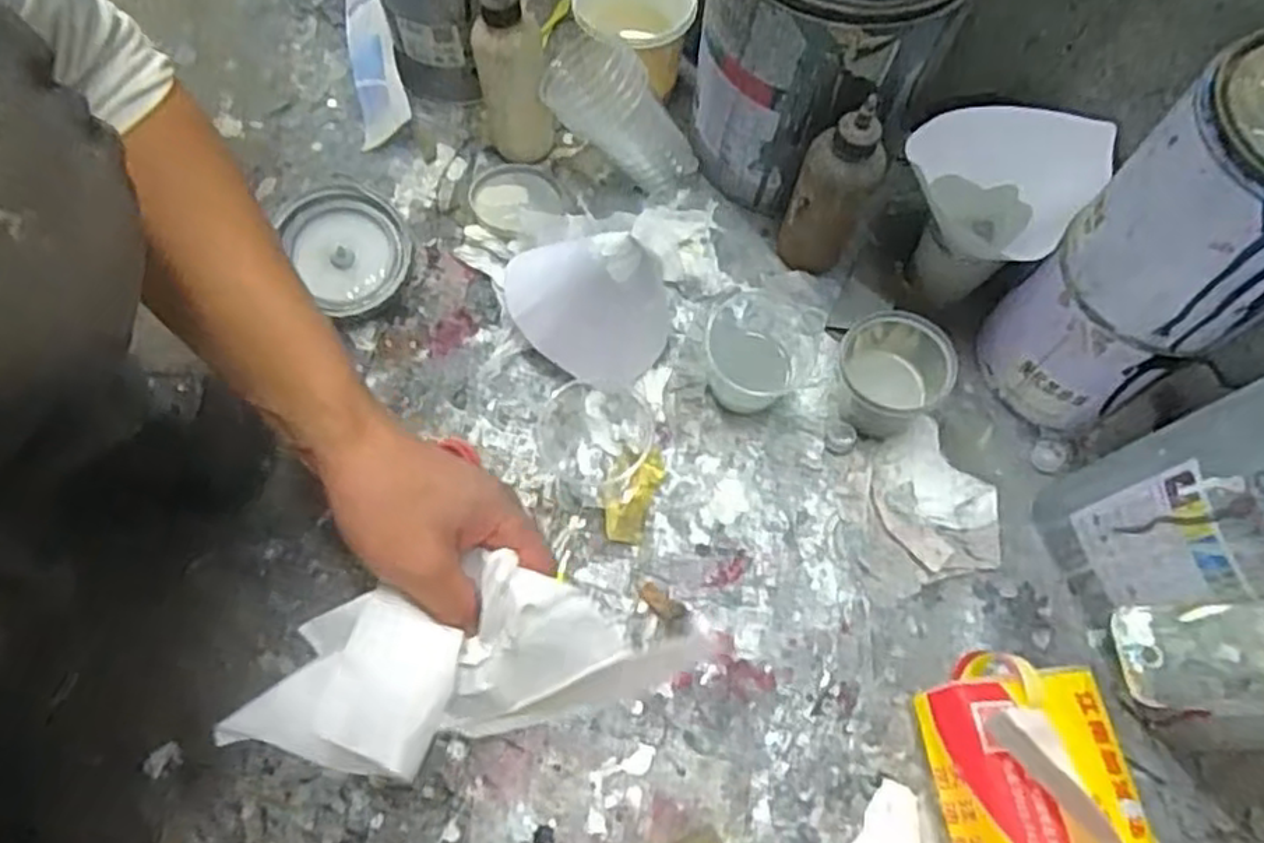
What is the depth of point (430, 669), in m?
0.36
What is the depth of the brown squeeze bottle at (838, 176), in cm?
57.9
